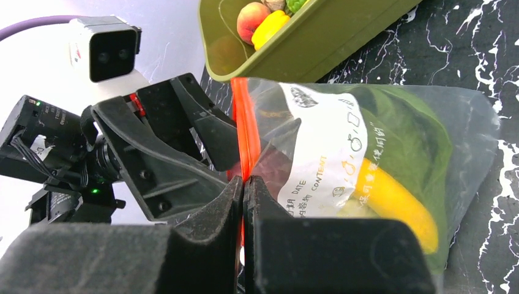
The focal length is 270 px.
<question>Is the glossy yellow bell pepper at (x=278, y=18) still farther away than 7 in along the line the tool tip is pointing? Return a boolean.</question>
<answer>True</answer>
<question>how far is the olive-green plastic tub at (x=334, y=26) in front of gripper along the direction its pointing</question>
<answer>Still 10.6 in.</answer>
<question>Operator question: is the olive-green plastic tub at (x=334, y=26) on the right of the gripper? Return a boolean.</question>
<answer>True</answer>
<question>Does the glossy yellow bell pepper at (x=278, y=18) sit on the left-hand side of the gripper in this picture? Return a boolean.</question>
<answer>False</answer>
